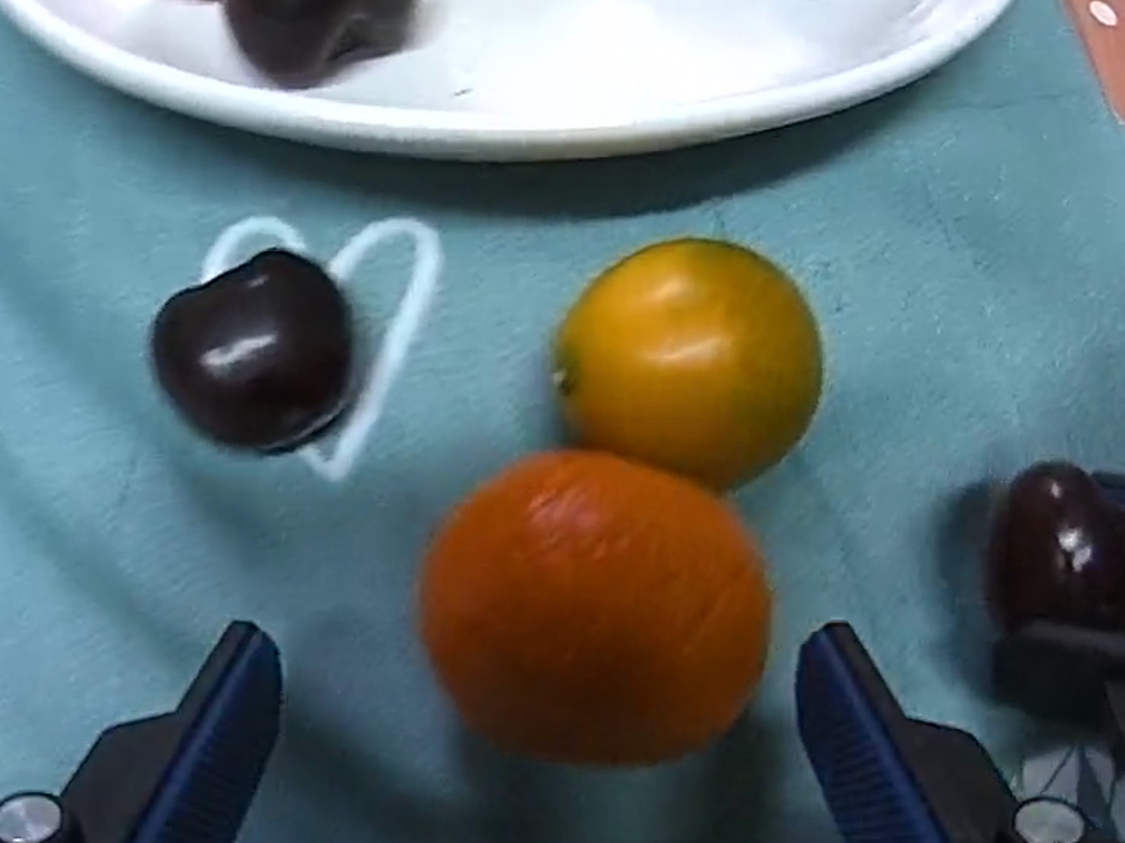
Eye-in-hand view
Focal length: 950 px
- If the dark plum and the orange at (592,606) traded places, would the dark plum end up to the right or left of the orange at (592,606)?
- right
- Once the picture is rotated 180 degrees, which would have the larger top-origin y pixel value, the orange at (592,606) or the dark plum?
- the dark plum
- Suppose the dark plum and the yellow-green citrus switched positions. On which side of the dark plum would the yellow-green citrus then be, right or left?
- left
